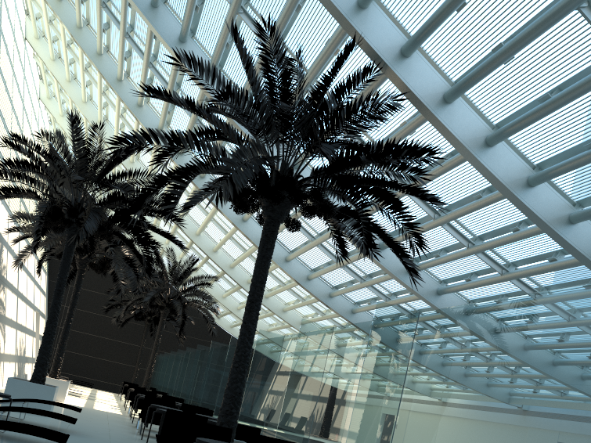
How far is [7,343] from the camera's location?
21813 millimetres

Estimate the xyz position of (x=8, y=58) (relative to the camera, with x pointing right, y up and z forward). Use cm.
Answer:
(-920, 510, 2314)

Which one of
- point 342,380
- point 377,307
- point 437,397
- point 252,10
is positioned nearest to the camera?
point 437,397

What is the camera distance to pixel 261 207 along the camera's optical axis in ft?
35.8

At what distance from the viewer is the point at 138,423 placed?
638 inches

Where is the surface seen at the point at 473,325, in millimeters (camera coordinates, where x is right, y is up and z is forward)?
(1633, -951, 6256)

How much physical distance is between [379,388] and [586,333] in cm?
282

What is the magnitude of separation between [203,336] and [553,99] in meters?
32.6

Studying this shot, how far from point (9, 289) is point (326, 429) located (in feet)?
54.6

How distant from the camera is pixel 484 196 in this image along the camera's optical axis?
42.6 feet

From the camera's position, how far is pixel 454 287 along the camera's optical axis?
54.4ft

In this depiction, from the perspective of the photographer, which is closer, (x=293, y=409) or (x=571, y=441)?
(x=571, y=441)

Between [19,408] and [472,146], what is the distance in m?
7.99

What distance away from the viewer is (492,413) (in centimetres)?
547

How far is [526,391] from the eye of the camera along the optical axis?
5.15 metres

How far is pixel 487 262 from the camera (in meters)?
14.6

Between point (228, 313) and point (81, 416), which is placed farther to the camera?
point (228, 313)

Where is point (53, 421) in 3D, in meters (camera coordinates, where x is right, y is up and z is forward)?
(-4.92, -3.99, 13.24)

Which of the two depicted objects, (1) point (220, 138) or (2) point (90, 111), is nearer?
(1) point (220, 138)

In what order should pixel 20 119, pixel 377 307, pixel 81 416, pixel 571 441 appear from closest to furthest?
pixel 571 441
pixel 377 307
pixel 81 416
pixel 20 119

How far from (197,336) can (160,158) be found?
29602 mm

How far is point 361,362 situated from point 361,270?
1177 cm

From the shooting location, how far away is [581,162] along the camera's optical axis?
10309mm
